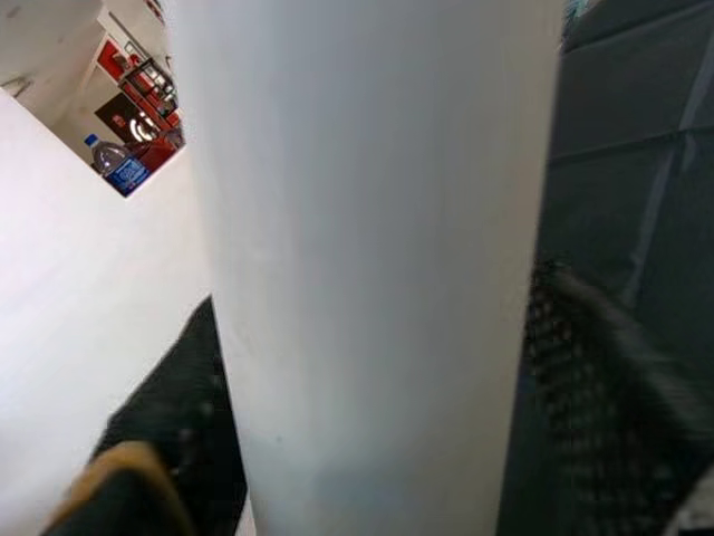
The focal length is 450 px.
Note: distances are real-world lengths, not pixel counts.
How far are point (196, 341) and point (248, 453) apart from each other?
0.057 ft

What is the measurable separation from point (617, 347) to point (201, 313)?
0.200 ft

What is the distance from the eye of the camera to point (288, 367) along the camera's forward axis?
0.053 metres

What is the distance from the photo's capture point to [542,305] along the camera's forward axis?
76 mm

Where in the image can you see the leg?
[367,278]

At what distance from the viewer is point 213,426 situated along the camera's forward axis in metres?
0.060

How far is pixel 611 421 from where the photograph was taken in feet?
0.195

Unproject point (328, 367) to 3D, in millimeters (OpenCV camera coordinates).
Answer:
(-3, 12, 52)

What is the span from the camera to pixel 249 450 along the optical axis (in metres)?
0.061

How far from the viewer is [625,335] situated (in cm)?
6.1

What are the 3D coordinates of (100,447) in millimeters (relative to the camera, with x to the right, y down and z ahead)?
(-32, 23, 56)

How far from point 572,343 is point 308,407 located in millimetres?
42

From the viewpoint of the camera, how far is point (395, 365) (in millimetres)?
52

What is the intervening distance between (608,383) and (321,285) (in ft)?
0.137

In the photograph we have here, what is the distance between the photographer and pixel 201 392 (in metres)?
0.061
